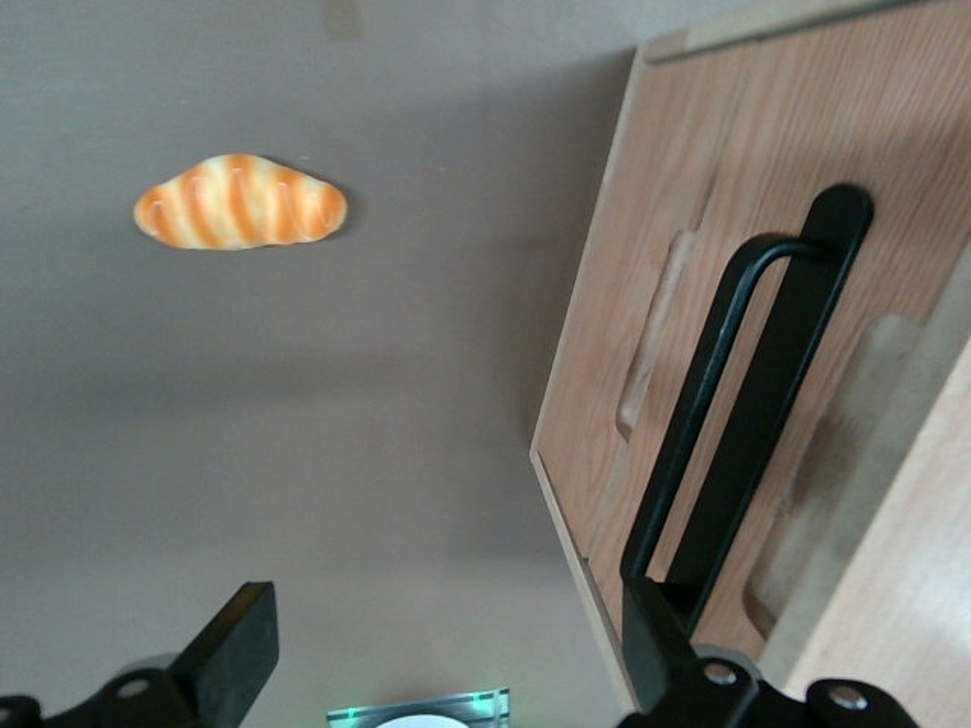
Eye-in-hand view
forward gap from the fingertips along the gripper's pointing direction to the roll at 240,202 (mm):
249
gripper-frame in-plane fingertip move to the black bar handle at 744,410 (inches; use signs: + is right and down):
4.6, -0.9
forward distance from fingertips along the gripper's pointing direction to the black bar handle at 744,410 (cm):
8.3
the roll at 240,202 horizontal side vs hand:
left
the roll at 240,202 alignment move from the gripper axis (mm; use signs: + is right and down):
-151, -126
